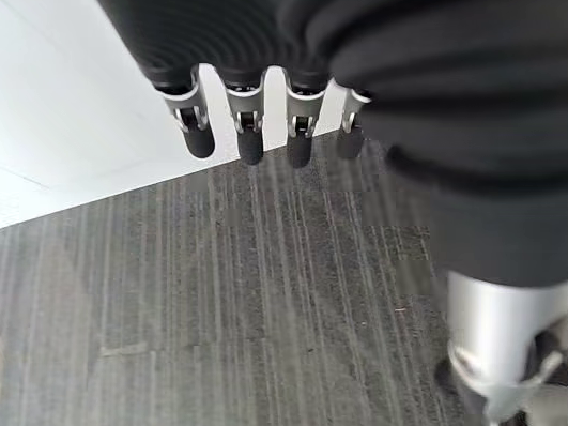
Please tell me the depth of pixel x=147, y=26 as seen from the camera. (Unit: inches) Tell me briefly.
The depth of pixel x=147, y=26 is 3.0 inches.

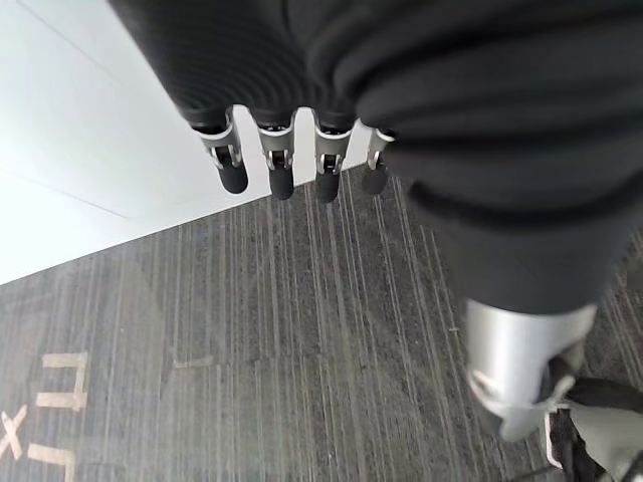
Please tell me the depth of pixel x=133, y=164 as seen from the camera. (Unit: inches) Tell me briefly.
The depth of pixel x=133, y=164 is 25.8 inches.

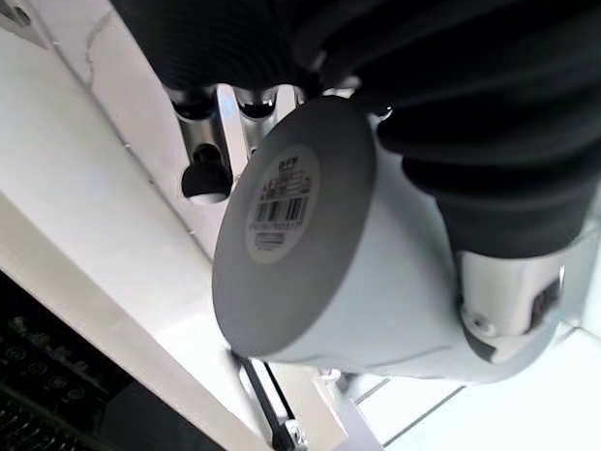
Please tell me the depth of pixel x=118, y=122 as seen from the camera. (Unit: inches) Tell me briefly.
The depth of pixel x=118, y=122 is 26.1 inches.

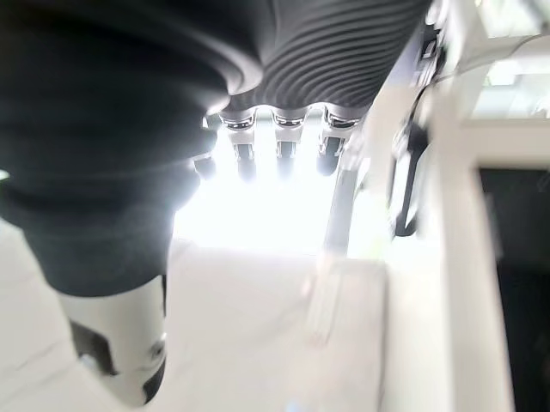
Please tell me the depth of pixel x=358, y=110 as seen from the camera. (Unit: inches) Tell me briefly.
The depth of pixel x=358, y=110 is 4.0 inches.

